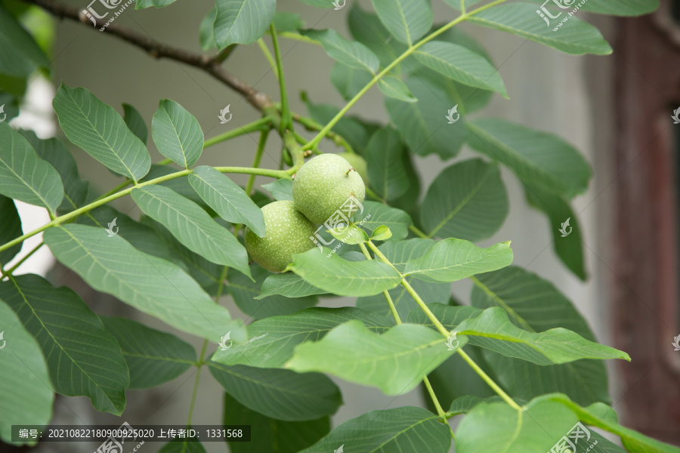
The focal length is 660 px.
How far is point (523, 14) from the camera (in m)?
0.44
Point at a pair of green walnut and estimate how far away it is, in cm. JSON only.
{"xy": [304, 210], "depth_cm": 37.2}
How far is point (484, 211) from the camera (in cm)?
48.1
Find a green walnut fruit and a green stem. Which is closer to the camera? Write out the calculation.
Green walnut fruit: pixel (280, 236), depth ≈ 36.9 cm
Green stem: pixel (445, 334), depth ≈ 30.0 cm
Comparison: 30.0 < 36.9
Closer to the camera: green stem
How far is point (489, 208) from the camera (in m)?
0.48
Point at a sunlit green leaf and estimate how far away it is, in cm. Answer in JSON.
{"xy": [292, 334], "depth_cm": 32.6}
